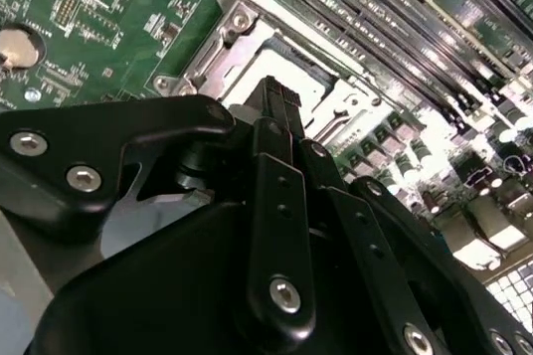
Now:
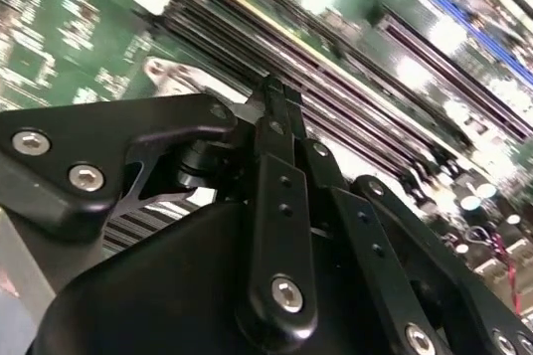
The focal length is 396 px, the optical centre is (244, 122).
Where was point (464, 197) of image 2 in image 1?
[502, 131]
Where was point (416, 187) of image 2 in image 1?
[458, 117]
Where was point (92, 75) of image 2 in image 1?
[164, 0]
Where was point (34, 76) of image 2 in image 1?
out of view
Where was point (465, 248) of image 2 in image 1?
[499, 182]
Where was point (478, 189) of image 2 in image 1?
[516, 122]
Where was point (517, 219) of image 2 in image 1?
out of view
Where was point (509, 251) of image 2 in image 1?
out of view
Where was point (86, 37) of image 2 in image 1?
out of view
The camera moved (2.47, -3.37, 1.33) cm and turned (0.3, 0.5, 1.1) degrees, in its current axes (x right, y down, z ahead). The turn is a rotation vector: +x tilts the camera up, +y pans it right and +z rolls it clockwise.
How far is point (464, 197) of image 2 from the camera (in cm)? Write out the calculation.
Same point in image 1: (502, 131)
Lens distortion: small
With the camera's turn undone = (502, 131) rotated by (-0.3, -0.5, -1.1) degrees = (497, 128)
Disparity in y = 128 - 197 = -69 px
Pixels from centre = 128 - 122 = 6 px
Depth = (focal length * move down - pixels from centre * move ahead) / disparity = (396 * (-3.37) - 6 * 1.33) / (-69) = (-1334.52 - 7.98) / (-69) = -1342.5 / (-69) = 19.5 cm
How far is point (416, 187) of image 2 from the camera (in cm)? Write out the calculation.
Same point in image 1: (458, 117)
Lens distortion: small
With the camera's turn undone = (458, 117) rotated by (-0.3, -0.5, -1.1) degrees = (453, 115)
Disparity in y = 115 - 187 = -72 px
Pixels from centre = 115 - 122 = -7 px
Depth = (focal length * move down - pixels from centre * move ahead) / disparity = (396 * (-3.37) - (-7) * 1.33) / (-72) = (-1334.52 - (-9.31)) / (-72) = -1325.21 / (-72) = 18.4 cm
